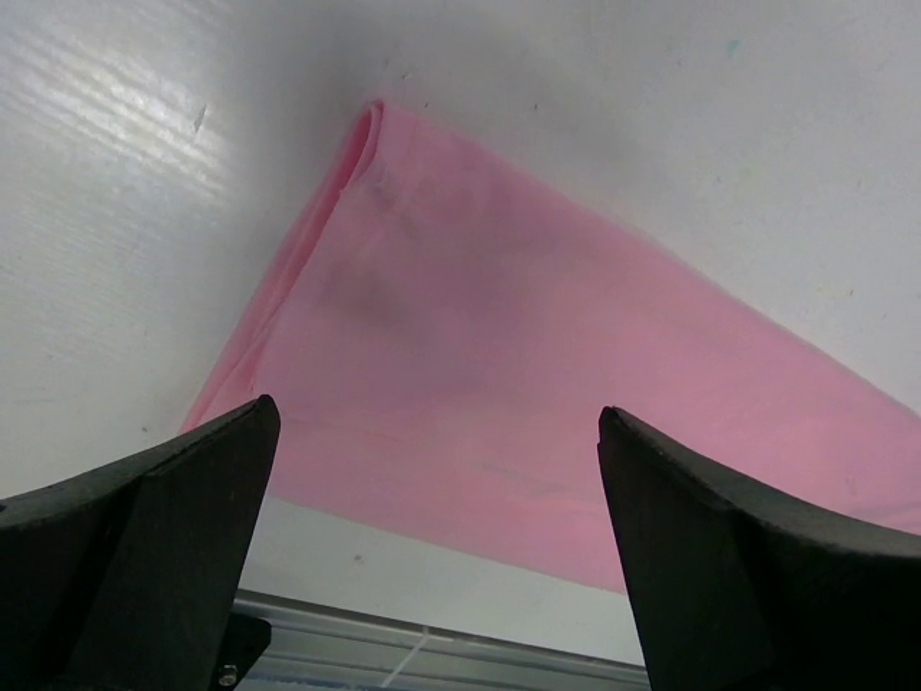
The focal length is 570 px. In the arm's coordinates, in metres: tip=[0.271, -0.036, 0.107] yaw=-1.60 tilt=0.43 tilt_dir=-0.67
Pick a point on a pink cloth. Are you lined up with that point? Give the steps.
Pink cloth: at (442, 327)
Going straight down, the gripper lands at: (382, 272)
Offset right in the picture ≈ 0.026 m
Offset up in the picture ≈ -0.029 m
Picture right, in the arm's axes = (cos(yaw), sin(yaw)) = (cos(-1.60), sin(-1.60)) = (-0.029, -1.000)
Picture up, in the arm's axes = (-sin(yaw), cos(yaw)) = (1.000, -0.029)
Move = offset right × picture right + offset up × picture up = 0.026 × (-0.029, -1.000) + (-0.029) × (1.000, -0.029) = (-0.030, -0.025) m
Target = tip + move = (0.271, -0.036) + (-0.030, -0.025) = (0.241, -0.061) m
Distance to move = √((-0.030)² + (-0.025)²) = 0.039 m
Lined up (within 0.02 m)? 0.039 ≥ 0.02, so no
